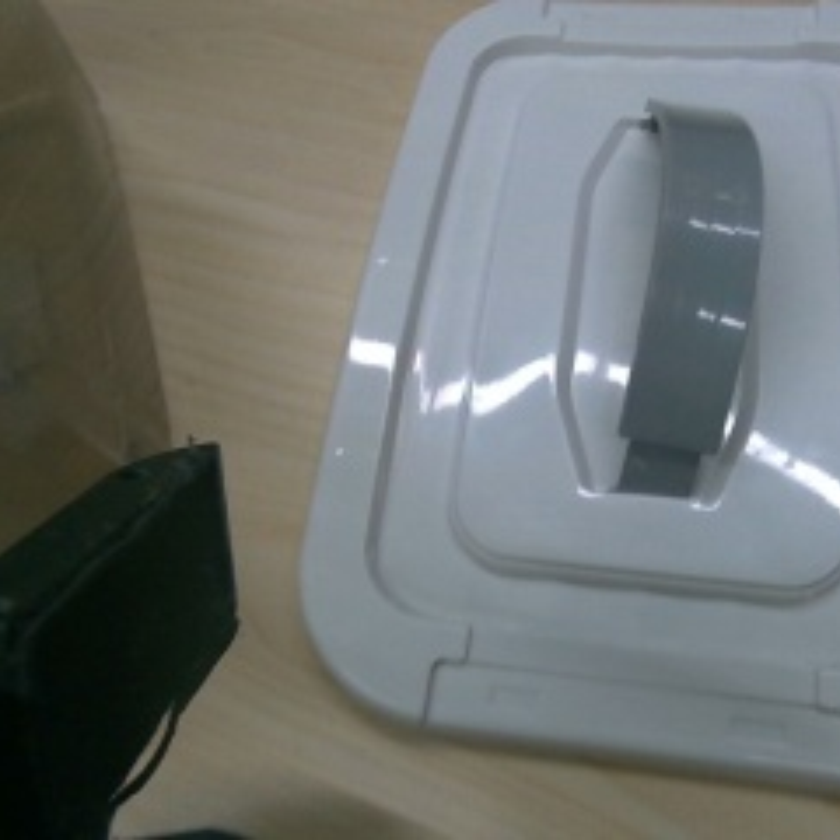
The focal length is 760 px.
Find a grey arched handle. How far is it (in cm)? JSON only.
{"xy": [708, 239], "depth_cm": 17.7}
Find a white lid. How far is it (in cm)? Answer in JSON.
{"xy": [544, 607], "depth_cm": 18.4}
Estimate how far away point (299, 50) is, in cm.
28.4
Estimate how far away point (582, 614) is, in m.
0.18
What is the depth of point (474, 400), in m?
0.20
